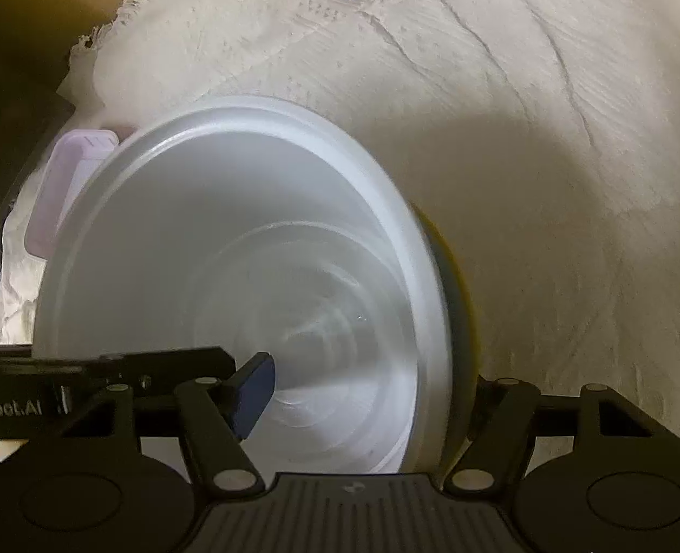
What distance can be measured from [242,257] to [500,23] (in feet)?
0.674

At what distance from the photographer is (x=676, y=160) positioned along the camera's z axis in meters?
0.127

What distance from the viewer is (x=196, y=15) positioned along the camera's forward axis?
1.148 ft

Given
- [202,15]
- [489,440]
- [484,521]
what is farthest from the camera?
[202,15]

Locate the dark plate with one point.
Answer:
(459, 311)

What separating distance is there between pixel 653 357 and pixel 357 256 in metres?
0.124

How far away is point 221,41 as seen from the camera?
35.7cm

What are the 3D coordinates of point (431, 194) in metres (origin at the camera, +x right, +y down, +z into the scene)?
(0.047, -0.042, 0.200)

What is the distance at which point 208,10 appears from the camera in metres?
0.344

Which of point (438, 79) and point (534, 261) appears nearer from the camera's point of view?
point (534, 261)

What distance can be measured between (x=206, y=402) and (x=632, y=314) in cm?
15.4

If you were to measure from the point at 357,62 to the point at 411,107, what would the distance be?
0.070m

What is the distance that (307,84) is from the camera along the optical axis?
0.921 feet

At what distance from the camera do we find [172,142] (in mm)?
113

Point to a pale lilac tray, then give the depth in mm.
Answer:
(61,193), 434 mm

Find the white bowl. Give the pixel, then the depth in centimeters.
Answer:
(219, 279), 15.5 centimeters

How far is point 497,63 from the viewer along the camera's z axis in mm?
194

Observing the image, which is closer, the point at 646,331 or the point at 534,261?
the point at 646,331

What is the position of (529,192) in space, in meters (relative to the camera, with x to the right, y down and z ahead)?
(0.088, -0.039, 0.169)

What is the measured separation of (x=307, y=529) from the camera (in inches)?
1.81
